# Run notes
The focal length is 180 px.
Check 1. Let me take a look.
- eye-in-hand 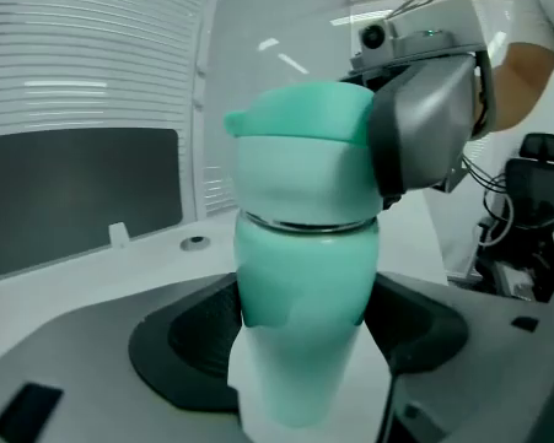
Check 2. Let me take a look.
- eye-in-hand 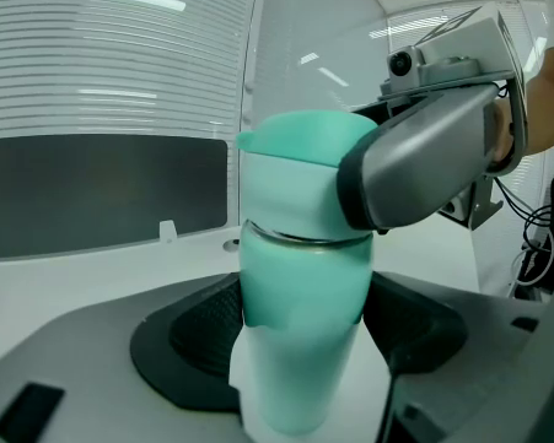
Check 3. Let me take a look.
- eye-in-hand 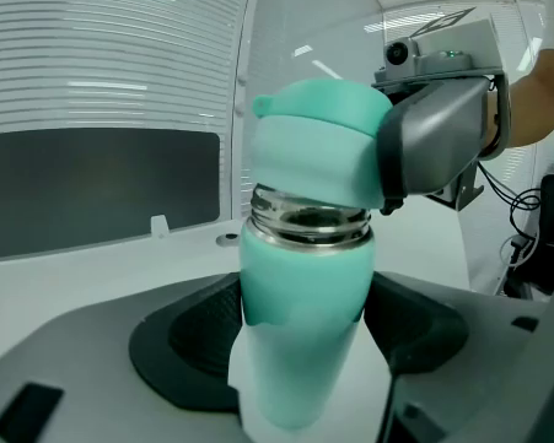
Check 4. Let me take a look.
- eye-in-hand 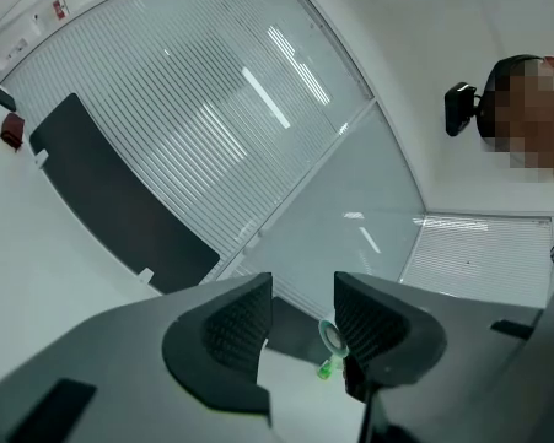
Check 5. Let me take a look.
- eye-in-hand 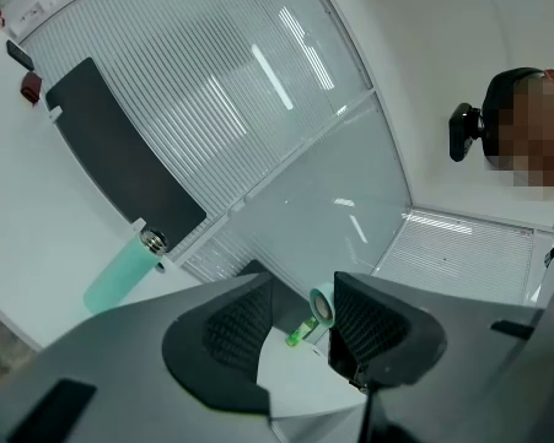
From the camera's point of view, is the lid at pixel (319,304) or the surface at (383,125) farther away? the surface at (383,125)
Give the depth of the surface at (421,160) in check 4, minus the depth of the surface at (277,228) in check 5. 40.4 cm
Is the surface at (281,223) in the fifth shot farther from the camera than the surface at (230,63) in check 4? yes
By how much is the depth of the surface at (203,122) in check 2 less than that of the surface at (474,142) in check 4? 54.6 cm
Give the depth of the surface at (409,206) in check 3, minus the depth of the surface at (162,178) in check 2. 34.5 cm
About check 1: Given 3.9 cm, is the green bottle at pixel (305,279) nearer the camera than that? no
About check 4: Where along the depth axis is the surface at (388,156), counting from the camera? roughly 116.1 cm
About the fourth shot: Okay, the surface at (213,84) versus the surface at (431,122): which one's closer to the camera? the surface at (213,84)
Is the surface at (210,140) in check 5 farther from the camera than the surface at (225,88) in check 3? yes
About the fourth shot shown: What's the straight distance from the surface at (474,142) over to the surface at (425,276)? roughly 128.6 cm
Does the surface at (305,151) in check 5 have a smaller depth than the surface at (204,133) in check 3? no
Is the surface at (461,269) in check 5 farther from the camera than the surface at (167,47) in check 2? yes
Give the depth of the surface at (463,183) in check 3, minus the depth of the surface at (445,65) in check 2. 3.8 cm
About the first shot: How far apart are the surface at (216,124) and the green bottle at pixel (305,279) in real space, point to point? roughly 57.8 cm
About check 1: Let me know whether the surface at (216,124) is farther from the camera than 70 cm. no
